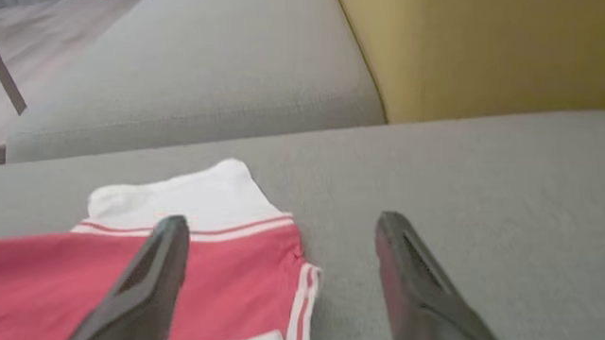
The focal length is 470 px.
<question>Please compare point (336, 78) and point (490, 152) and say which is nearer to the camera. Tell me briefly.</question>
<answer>From the camera's viewpoint, the closer of point (336, 78) and point (490, 152) is point (490, 152).</answer>
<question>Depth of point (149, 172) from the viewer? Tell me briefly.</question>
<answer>Point (149, 172) is at a depth of 16.7 in.</answer>
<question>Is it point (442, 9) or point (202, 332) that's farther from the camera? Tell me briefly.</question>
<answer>Between point (442, 9) and point (202, 332), the object deeper in the scene is point (442, 9).</answer>
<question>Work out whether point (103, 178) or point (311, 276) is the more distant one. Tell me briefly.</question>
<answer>Seen from the camera, of point (103, 178) and point (311, 276) the further one is point (103, 178).</answer>
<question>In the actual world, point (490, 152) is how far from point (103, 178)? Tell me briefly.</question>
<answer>From point (490, 152) to point (103, 178) it is 13.6 in.</answer>
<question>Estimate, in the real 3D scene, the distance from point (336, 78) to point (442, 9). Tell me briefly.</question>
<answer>The distance of point (336, 78) from point (442, 9) is about 7.5 in.</answer>
